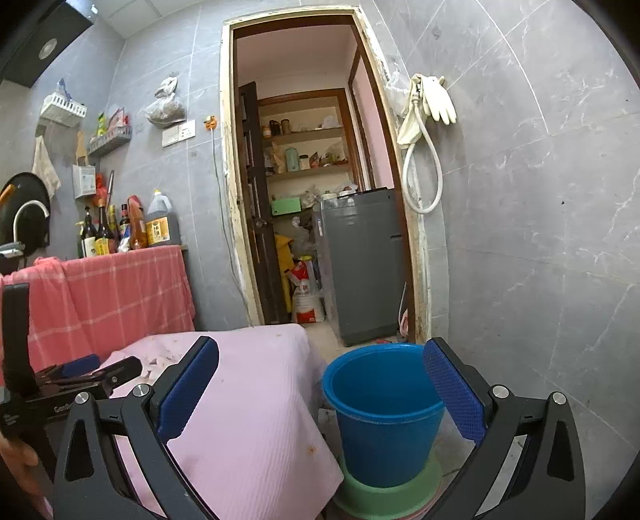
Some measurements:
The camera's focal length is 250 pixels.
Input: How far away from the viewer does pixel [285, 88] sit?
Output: Approx. 193 cm.
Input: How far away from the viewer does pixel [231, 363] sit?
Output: Approx. 38 cm.
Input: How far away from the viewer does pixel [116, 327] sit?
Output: Approx. 46 cm.
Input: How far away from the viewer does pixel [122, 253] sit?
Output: Approx. 51 cm.
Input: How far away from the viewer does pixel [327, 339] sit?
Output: Approx. 156 cm.
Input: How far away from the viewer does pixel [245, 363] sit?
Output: Approx. 37 cm.
